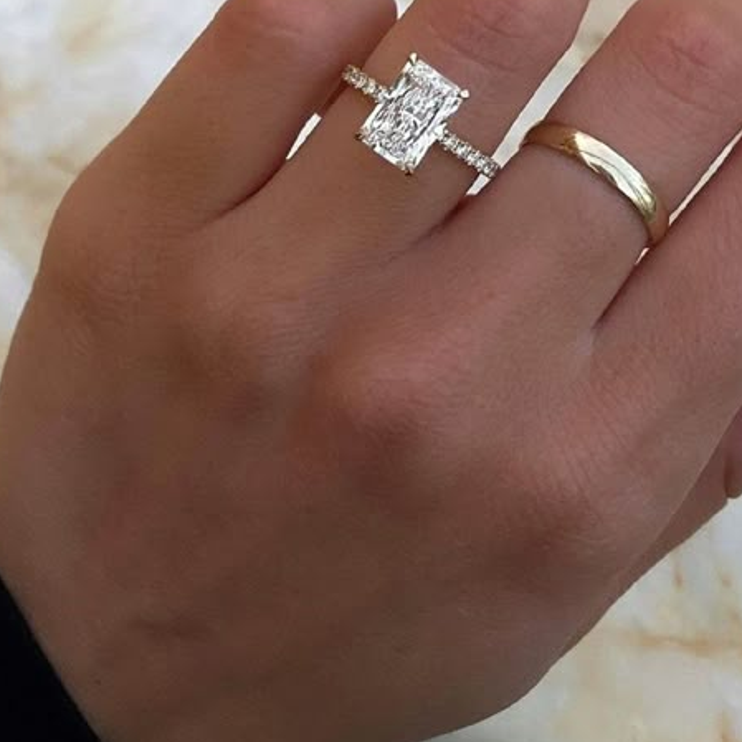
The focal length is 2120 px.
The photo places the plain gold ring @ (605, 171) at a depth of 219 millimeters.
The diamond ring @ (415, 118) sits 219 millimeters from the camera.
The actual distance between the plain gold ring @ (605, 171) and the diamond ring @ (415, 118) is close to 20 millimeters.
Along the camera's viewing axis, the point at (635, 405) is 217 millimeters out.
